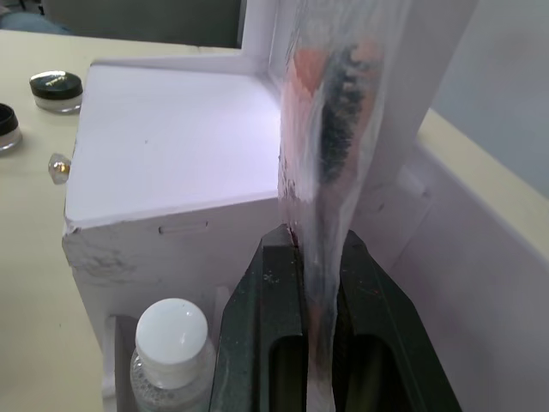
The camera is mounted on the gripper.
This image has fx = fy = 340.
The spot at pixel (101, 159) or the spot at pixel (138, 124): which one is nearer the camera?
The spot at pixel (101, 159).
The spot at pixel (209, 130) or the spot at pixel (250, 75): which one is nearer the camera?
The spot at pixel (209, 130).
The spot at pixel (187, 150) or the spot at pixel (95, 177): which one is nearer the camera?
The spot at pixel (95, 177).
From where this photo was taken, how far away is the spot at pixel (199, 184)?
About 15.1 cm.
